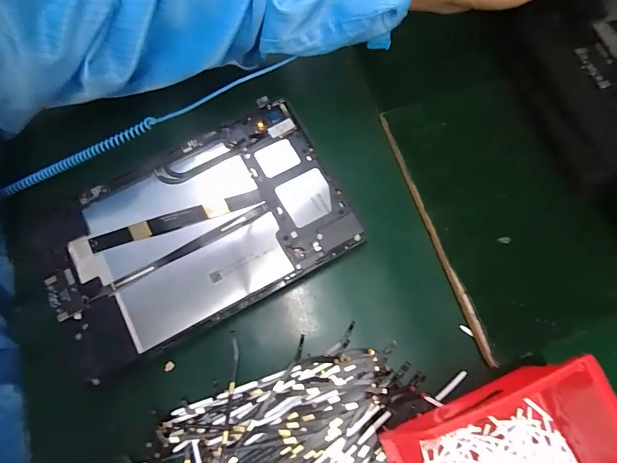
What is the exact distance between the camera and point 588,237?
12.21 inches

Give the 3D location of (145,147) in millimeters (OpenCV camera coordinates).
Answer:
(-159, -82, 368)

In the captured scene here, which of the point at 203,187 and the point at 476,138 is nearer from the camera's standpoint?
the point at 476,138

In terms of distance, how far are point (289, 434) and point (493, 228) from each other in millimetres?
235

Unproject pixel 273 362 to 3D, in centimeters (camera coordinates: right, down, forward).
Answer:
(-2.8, 10.4, 30.2)

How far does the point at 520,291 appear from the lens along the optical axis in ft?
1.004

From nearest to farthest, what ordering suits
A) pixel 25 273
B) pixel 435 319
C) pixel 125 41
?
pixel 125 41 < pixel 435 319 < pixel 25 273

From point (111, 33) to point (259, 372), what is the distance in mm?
276

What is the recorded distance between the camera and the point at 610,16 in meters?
0.296

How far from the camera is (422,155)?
1.167 feet

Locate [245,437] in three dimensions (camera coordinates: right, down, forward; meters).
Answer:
(-0.047, 0.154, 0.283)

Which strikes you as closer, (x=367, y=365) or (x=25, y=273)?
(x=367, y=365)

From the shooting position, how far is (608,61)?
279mm

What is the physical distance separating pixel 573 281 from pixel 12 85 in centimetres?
46.4

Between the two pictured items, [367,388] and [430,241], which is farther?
[430,241]

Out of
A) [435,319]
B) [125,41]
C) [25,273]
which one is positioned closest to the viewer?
[125,41]

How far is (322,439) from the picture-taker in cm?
28.2

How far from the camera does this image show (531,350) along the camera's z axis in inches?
11.51

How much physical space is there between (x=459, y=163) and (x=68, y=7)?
322 millimetres

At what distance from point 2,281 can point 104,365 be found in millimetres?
138

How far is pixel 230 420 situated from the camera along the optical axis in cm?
28.7

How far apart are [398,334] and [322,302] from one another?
68mm

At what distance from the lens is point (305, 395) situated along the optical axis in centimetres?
29.1
